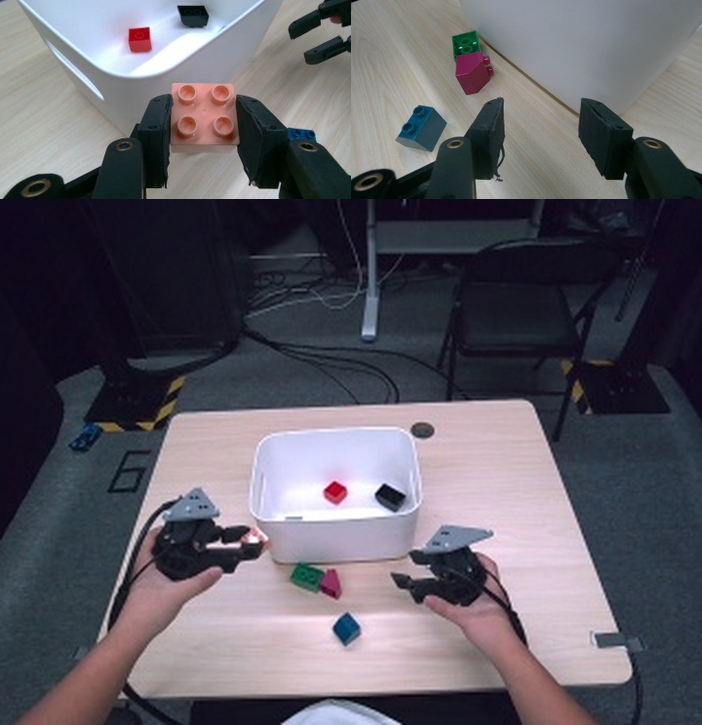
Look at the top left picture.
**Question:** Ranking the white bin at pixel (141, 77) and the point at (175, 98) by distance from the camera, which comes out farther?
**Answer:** white bin at pixel (141, 77)

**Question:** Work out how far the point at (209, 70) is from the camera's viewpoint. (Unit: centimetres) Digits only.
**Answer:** 18.7

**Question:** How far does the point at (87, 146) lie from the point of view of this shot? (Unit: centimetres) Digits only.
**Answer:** 25.3

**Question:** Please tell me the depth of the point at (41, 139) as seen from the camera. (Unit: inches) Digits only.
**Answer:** 10.1

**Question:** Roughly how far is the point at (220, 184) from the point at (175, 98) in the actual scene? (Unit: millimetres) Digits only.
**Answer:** 173

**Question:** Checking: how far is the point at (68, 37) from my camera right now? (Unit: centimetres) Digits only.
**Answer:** 25.6

